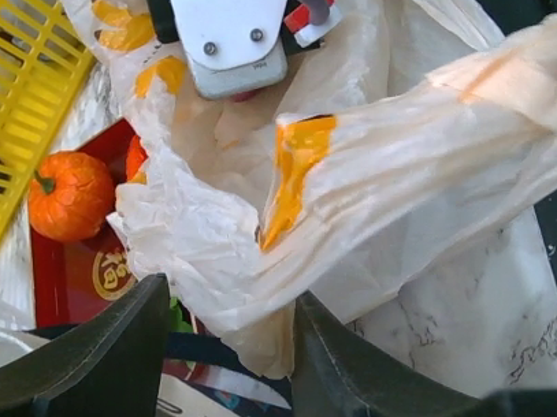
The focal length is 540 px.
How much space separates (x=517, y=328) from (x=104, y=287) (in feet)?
1.02

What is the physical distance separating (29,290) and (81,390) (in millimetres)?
460

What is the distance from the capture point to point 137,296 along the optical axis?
13.1 centimetres

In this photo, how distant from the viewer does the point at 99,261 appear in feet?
1.48

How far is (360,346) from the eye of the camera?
0.10 metres

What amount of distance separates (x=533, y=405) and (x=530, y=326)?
27.5 cm

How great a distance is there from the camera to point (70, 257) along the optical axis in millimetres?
471

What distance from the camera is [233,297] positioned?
0.449 ft

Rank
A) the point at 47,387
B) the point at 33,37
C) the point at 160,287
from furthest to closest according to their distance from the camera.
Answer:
the point at 33,37, the point at 160,287, the point at 47,387

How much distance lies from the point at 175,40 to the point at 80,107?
0.31 meters

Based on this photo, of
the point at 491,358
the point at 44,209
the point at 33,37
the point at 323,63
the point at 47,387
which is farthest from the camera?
the point at 33,37

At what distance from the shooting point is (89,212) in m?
0.43

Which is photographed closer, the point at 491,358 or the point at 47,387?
the point at 47,387

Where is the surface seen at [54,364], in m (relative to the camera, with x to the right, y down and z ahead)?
(-0.038, 0.026, 0.086)

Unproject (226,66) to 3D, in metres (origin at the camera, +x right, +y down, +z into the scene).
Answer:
(-0.022, -0.058, 0.221)

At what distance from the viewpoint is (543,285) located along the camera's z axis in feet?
0.93

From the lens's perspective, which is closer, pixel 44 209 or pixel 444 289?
pixel 444 289

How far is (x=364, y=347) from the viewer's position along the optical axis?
9.8cm

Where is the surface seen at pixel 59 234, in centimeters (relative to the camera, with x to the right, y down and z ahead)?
(-18.0, 2.1, 42.8)

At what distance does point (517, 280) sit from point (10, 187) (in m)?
0.46

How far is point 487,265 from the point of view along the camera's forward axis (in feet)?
0.98

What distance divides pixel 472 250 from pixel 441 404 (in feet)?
0.82
